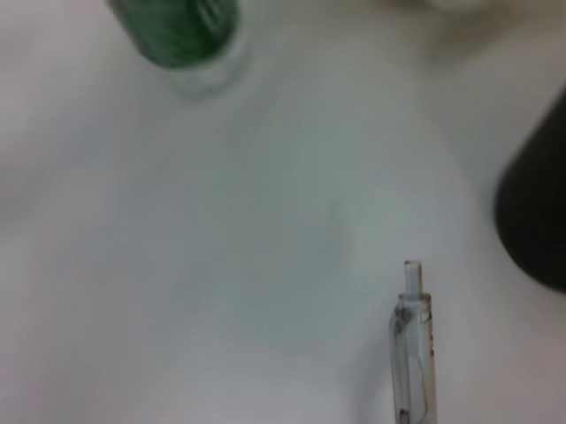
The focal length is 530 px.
> What distance separates pixel (517,80) from the camera, in inches? Roughly is fine.
11 in.
> Along the viewing direction, how far away is pixel (39,261), in inches? Roughly is fine.
11 in.
> Give the depth of the dark pen holder at (535,222) relative to the camera. Answer in inches. Roughly is fine.
10 in.
> Measure the bottle at (181,36) to the dark pen holder at (535,222), straight line. Answer in inches. Roughly is fine.
7 in.
